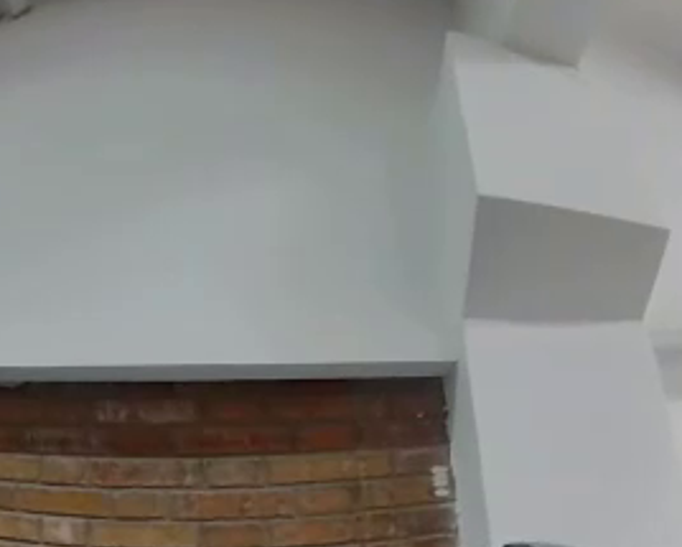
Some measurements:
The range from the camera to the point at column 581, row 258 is 23.4 inches.
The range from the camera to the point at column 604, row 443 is 19.4 inches.
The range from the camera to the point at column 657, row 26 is 54.5 inches.
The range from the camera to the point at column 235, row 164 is 34.0 inches.
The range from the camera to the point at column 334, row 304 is 27.2 inches.
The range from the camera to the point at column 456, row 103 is 29.1 inches.
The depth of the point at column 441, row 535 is 22.7 inches.
